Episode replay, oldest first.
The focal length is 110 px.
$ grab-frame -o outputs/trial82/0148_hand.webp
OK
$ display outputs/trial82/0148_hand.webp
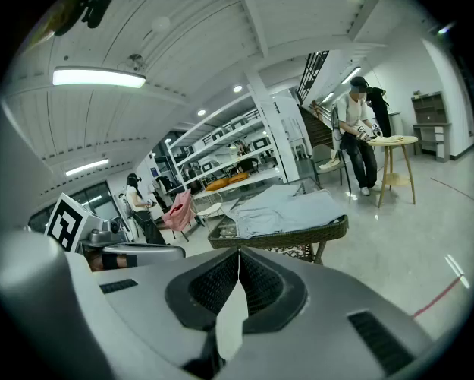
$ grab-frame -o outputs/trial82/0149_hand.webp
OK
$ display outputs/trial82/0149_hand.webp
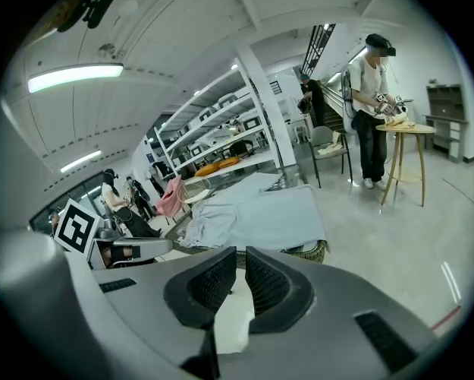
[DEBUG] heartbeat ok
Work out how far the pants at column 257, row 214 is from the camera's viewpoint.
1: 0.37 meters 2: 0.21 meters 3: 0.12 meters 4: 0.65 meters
1: 0.37 meters
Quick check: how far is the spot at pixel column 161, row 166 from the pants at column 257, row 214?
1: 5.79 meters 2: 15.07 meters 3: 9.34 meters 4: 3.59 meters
1: 5.79 meters
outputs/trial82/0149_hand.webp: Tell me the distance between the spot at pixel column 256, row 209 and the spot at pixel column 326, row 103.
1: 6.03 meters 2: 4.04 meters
1: 6.03 meters
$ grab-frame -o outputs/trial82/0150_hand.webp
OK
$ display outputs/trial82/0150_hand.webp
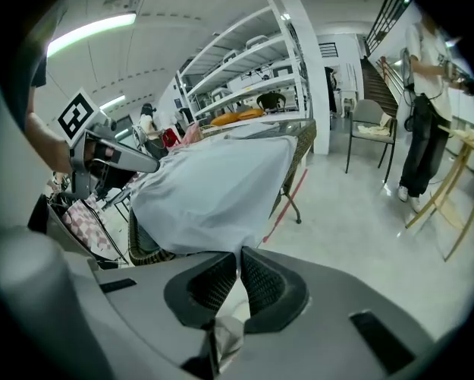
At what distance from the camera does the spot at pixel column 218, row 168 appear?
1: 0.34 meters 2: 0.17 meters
2: 0.17 meters
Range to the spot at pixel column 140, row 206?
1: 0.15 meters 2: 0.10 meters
1: 0.15 meters
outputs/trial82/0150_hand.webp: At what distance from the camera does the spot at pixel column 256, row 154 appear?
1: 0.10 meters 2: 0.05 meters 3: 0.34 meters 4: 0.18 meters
4: 0.18 meters
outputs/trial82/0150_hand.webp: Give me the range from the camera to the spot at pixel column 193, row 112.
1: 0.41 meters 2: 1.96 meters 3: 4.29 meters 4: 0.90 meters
2: 1.96 meters
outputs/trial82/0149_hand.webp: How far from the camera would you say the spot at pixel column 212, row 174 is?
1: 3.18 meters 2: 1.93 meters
2: 1.93 meters
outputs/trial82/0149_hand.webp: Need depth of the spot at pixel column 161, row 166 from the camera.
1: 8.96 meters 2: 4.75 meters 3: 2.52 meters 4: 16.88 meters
2: 4.75 meters
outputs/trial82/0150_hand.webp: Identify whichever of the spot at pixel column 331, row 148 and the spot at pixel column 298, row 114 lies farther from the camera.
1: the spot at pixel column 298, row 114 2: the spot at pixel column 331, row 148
2: the spot at pixel column 331, row 148
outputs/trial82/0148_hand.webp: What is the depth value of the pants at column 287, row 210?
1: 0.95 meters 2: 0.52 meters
2: 0.52 meters
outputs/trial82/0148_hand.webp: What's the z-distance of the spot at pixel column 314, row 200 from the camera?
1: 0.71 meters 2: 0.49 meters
2: 0.49 meters
